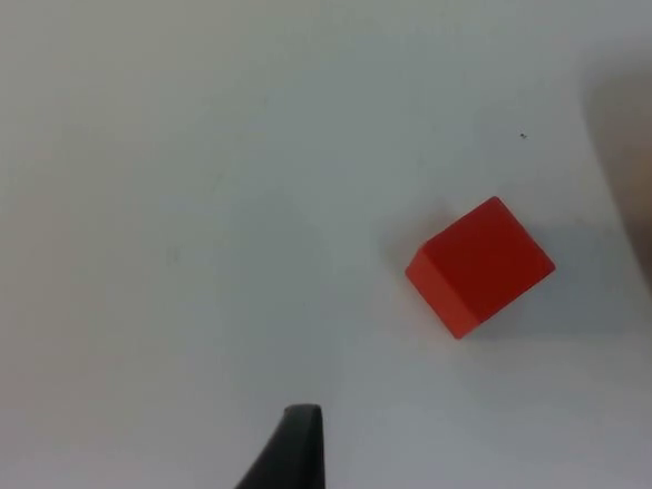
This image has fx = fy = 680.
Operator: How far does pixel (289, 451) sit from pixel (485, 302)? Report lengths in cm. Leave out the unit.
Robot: 22.7
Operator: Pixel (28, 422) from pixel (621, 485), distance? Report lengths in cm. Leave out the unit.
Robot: 30.0
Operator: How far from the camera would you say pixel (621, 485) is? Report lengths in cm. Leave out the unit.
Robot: 34.8
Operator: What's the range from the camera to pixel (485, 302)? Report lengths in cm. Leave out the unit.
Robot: 32.6
